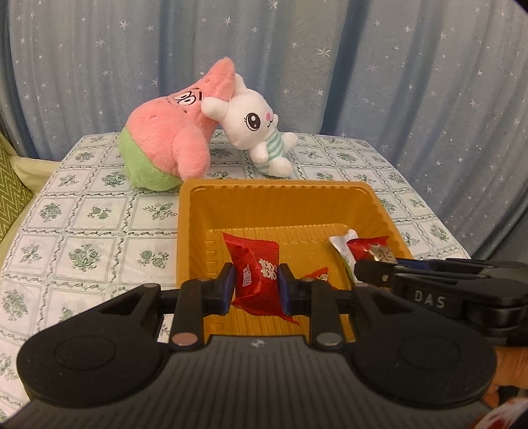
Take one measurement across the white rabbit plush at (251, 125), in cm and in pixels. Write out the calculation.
True span ≈ 16.2 cm
Edges: (228, 100), (293, 171)
Span in pixels = √((293 − 228)² + (171 − 100)²) = 96 px
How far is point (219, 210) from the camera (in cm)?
31.6
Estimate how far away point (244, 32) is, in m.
0.522
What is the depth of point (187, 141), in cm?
31.8
